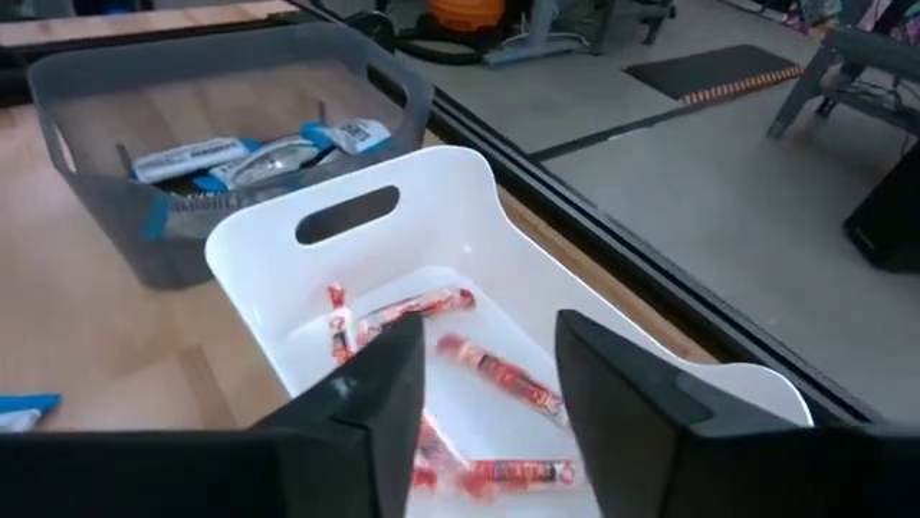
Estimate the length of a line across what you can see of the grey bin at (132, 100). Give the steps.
Physical span ≈ 18.6 cm
Edges: (63, 177), (423, 135)
Span in the image = √((423 - 63)² + (177 - 135)²) = 362 px
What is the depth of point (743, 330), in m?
0.26
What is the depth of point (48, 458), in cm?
3.4
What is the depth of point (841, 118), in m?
2.72
